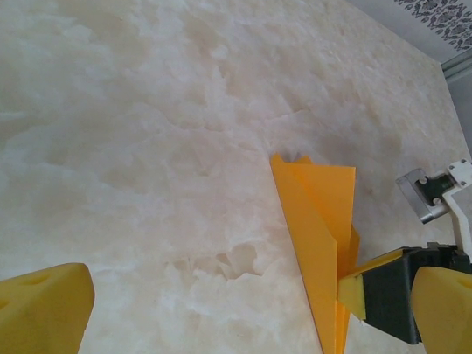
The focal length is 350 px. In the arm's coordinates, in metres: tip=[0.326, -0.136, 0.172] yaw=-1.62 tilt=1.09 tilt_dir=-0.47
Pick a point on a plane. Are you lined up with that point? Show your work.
Plane: at (312, 216)
Where the gripper would land if it went straight down: (87, 310)
Error right in the picture ≈ 0.156 m
Error up in the picture ≈ 0.081 m
Picture right, in the arm's axes = (cos(yaw), sin(yaw)) = (cos(-1.62), sin(-1.62)) = (-0.049, -0.999)
Picture up, in the arm's axes = (-sin(yaw), cos(yaw)) = (0.999, -0.049)
Move = error right × picture right + error up × picture up = 0.156 × (-0.049, -0.999) + 0.081 × (0.999, -0.049) = (0.073, -0.160) m
Target = tip + move = (0.326, -0.136) + (0.073, -0.160) = (0.399, -0.296) m
Length of the move = √(0.073² + (-0.160)²) = 0.176 m
Lined up (within 0.02 m)? 0.176 ≥ 0.02, so no
